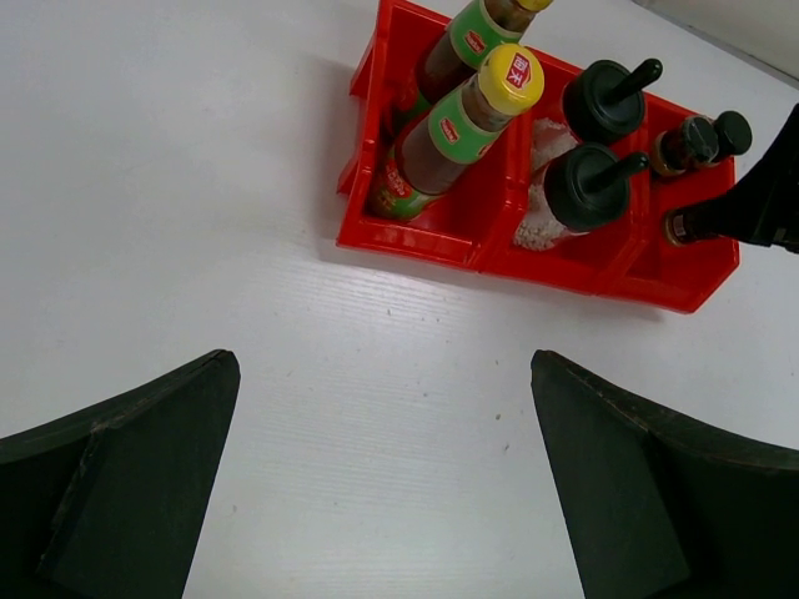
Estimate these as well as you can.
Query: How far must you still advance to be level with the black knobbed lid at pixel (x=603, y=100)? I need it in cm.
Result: About 27.1 cm.
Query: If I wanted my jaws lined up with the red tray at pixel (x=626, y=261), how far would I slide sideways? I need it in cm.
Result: 19.7 cm to the right.
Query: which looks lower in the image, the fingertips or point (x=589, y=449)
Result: Point (x=589, y=449).
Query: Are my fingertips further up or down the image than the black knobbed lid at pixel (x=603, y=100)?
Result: Down.
